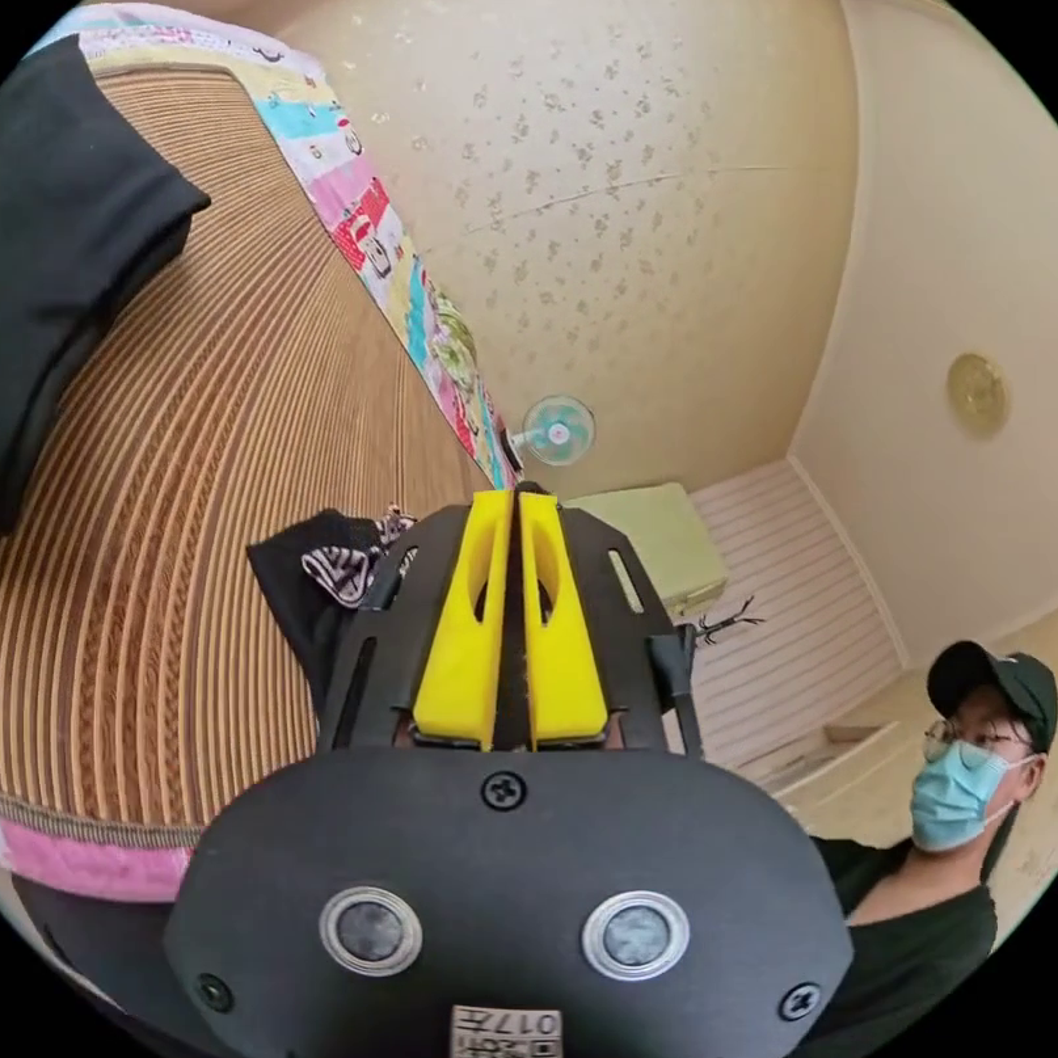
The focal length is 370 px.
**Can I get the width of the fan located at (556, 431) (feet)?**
1.3

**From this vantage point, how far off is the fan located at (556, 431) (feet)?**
6.6

